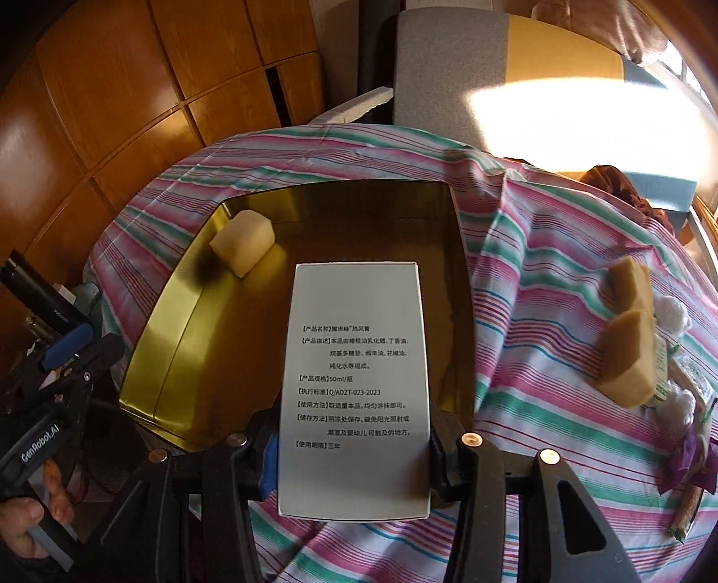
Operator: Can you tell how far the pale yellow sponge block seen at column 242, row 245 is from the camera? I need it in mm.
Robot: 280 mm
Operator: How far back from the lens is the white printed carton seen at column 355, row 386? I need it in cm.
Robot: 9.4 cm
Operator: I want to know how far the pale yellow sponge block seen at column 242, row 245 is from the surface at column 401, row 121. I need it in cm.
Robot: 85.4 cm
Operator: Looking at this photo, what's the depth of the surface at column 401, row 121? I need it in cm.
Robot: 80.1 cm
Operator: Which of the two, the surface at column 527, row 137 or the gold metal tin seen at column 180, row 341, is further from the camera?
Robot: the surface at column 527, row 137
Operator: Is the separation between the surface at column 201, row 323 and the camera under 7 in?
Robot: no
